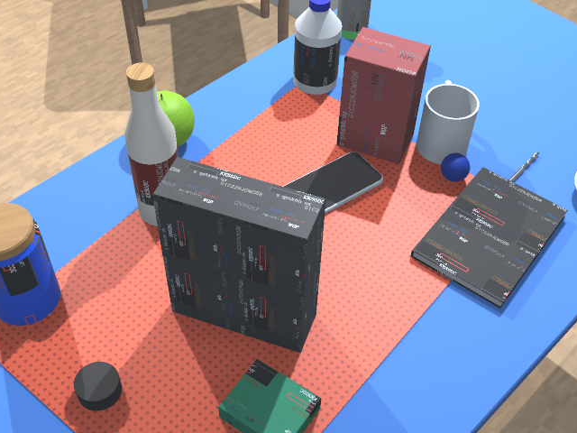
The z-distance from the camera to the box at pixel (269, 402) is 82.8 centimeters.
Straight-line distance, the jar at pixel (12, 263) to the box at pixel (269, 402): 30.9 centimeters.
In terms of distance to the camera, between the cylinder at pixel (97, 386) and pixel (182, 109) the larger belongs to pixel (182, 109).
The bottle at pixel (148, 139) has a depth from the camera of 90.4 centimeters.
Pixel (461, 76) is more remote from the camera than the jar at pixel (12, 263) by 40.4 centimeters.
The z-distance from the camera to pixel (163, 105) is 105.8 centimeters.
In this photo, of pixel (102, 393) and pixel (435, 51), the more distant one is pixel (435, 51).
